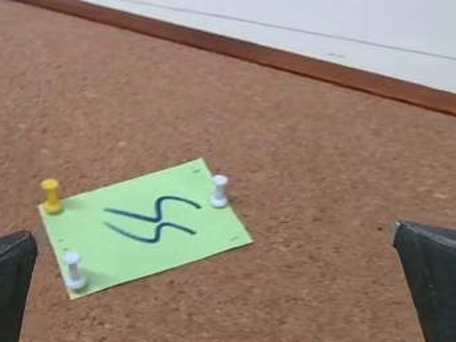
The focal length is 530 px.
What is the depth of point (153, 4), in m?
0.378
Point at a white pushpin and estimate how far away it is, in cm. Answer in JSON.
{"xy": [77, 281], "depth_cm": 18.9}
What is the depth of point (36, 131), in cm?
25.8
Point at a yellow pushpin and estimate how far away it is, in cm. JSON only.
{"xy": [54, 206], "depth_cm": 21.8}
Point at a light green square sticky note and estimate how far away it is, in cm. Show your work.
Location: (151, 223)
Endpoints: (55, 253), (210, 205)
Size in pixels = √((210 - 55)² + (253 - 205)²) = 162 px
Real size ≈ 6.6 cm
Depth = focal length × real size / size in pixels = 530 × 6.6 / 162 = 21.6 cm
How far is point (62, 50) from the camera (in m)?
0.313
